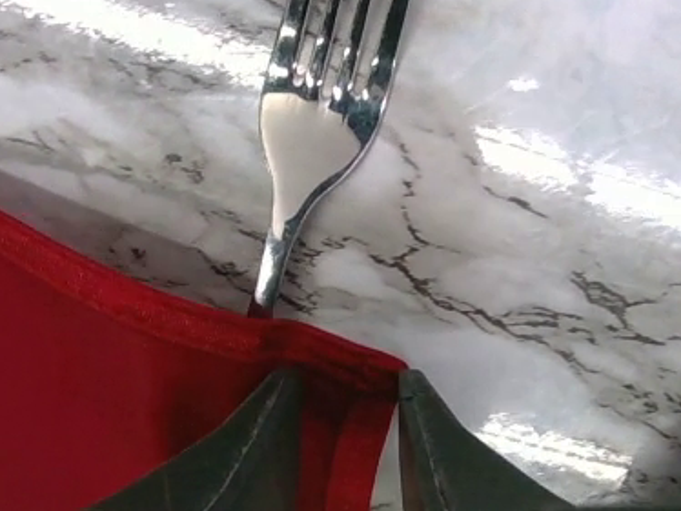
(1) In this photo, does the surface at <24, 113> lie less than 21cm from the point the shot was taken from? Yes or no?
Solution: Yes.
(2) The surface at <397, 124> is how far from the camera?
Solution: Roughly 14.0cm.
(3) Of the surface at <437, 500> and the surface at <618, 90>, which lies nearer to the camera?
Solution: The surface at <437, 500>.
